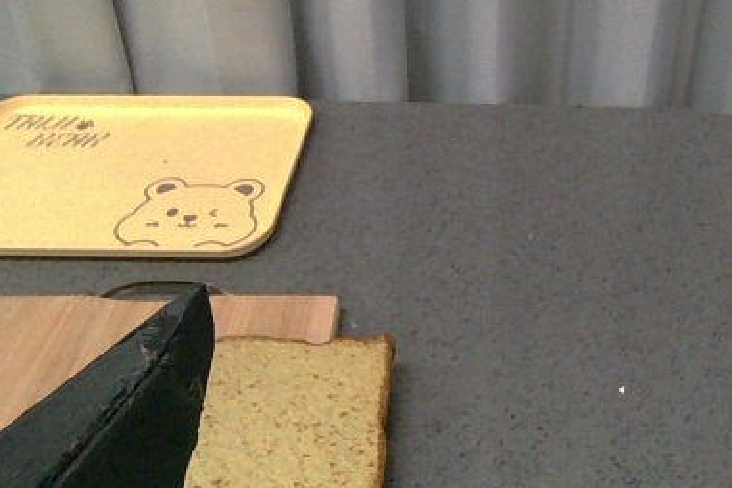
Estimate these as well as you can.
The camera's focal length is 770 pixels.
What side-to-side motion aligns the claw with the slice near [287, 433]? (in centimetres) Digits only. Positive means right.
-9.2
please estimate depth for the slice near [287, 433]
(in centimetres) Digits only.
38.9
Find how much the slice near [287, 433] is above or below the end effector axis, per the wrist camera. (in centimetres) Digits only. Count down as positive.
25.7
